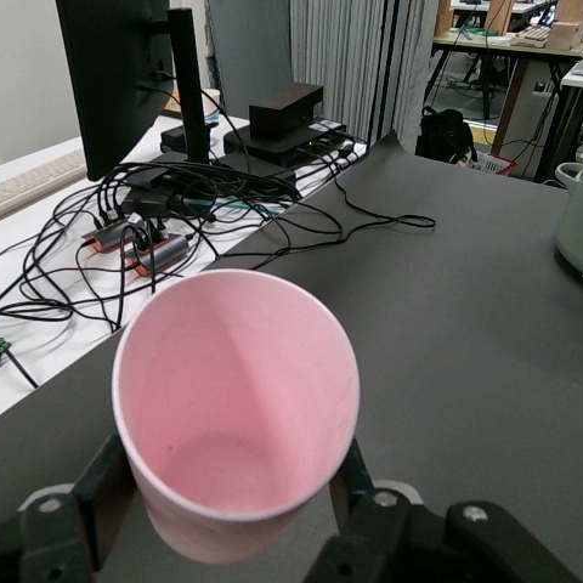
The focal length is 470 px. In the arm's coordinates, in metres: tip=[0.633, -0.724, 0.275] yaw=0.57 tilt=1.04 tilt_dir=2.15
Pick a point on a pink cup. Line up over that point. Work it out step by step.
Pink cup: at (236, 373)
Spot straight below the gripper: (236, 508)
Gap right in the picture ≈ 0.001 m
Gap up in the picture ≈ 0.030 m
Picture right, in the arm's axes = (cos(yaw), sin(yaw)) = (cos(0.57), sin(0.57)) = (0.842, 0.540)
Picture up, in the arm's axes = (-sin(yaw), cos(yaw)) = (-0.540, 0.842)
Move = gap right × picture right + gap up × picture up = 0.001 × (0.842, 0.540) + 0.030 × (-0.540, 0.842) = (-0.015, 0.026) m
Target = tip + move = (0.633, -0.724) + (-0.015, 0.026) = (0.618, -0.698) m
Distance to move = √((-0.015)² + 0.026²) = 0.030 m
Lined up already (within 0.02 m)? 0.030 ≥ 0.02, so no
